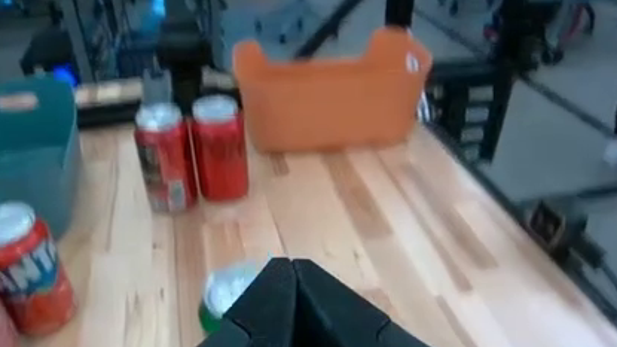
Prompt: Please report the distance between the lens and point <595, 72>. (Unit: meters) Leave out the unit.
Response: 3.260

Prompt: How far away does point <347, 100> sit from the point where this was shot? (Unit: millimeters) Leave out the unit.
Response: 686

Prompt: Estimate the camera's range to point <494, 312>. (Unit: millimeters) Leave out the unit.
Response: 482

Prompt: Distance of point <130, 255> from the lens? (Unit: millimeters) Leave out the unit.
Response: 539

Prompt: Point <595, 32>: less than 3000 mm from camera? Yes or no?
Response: No

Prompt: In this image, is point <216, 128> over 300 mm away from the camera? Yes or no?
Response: Yes

